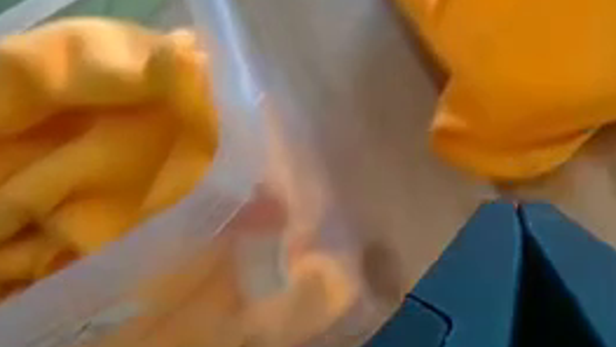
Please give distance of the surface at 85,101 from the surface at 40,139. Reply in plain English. The Euclidean distance from the surface at 85,101 to the surface at 40,139 measures 3.2cm.
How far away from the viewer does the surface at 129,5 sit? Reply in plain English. Seen from the camera, the surface at 129,5 lies at a depth of 35.2cm.
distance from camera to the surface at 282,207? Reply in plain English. From where the picture was taken, the surface at 282,207 is about 28.2cm away.
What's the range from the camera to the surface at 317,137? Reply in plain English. From the lens, the surface at 317,137 is about 41.7cm away.
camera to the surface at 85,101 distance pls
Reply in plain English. Looking through the camera, the surface at 85,101 is about 27.6cm away.
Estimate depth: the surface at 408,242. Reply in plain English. In this image, the depth of the surface at 408,242 is roughly 36.1cm.
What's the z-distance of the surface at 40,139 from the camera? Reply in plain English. The camera sees the surface at 40,139 at a depth of 29.7cm.
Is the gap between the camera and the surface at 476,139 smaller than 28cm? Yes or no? no
